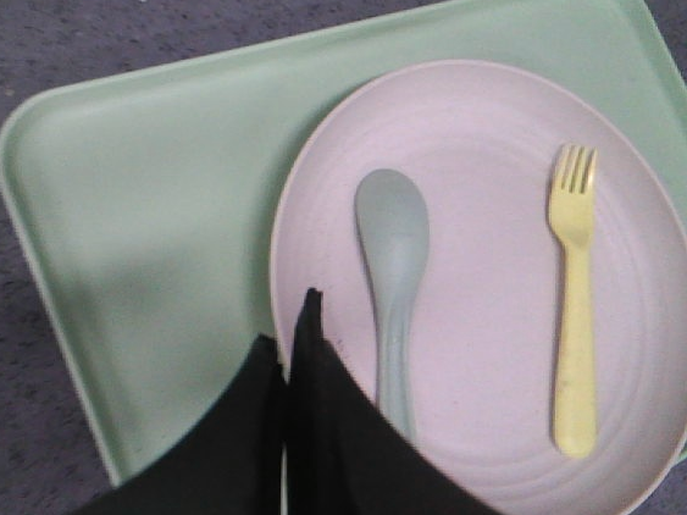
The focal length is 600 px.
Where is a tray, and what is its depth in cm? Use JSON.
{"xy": [142, 178], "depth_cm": 26.7}
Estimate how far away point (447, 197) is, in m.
0.307
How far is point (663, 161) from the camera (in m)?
0.361
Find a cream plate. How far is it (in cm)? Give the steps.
Pixel: (475, 129)
Edges: (415, 407), (615, 128)
Size in pixels = sqrt((615 - 415)^2 + (407 - 128)^2) = 343 px
Actual size ≈ 17.9 cm
Depth = focal length * actual size / size in pixels = 600 * 17.9 / 343 = 31.3 cm
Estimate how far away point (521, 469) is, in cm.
28.3
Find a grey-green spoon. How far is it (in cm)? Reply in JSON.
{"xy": [391, 211], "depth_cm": 28.0}
